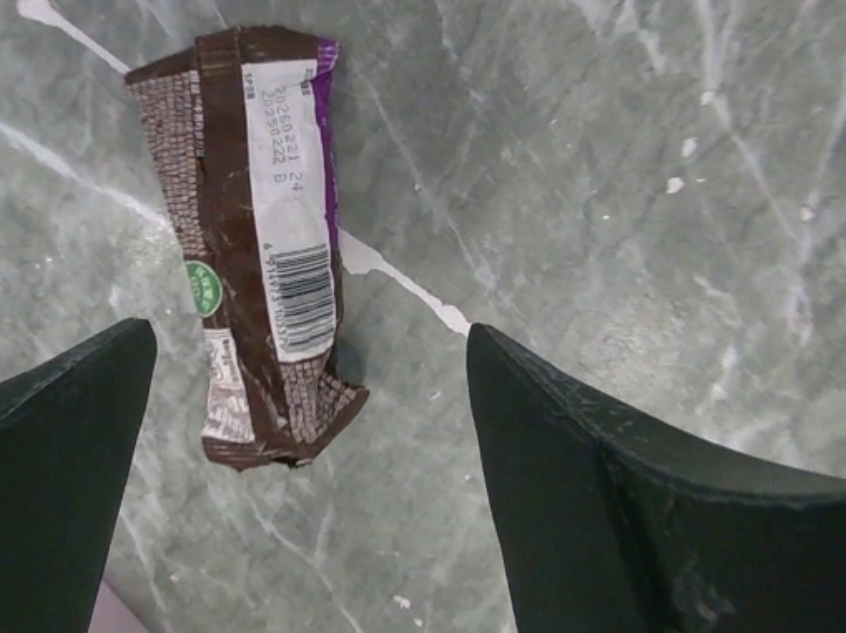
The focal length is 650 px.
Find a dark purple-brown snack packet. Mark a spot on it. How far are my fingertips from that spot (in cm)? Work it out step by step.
Where the fingertips would meet: at (339, 339), depth ~ 14.9 cm
Dark purple-brown snack packet: at (233, 110), depth ~ 17.7 cm
Forward = object depth - fingertip depth = 17.7 - 14.9 = 2.8 cm
Right of the fingertips ~ -2.9 cm
Down from the fingertips ~ -5.9 cm
Straight-line distance = sqrt(forward**2 + right**2 + down**2) = sqrt(2.8**2 + (-2.9)**2 + (-5.9)**2) = 7.1 cm
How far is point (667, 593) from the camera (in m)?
0.062
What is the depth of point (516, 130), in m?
0.181
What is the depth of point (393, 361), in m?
0.209
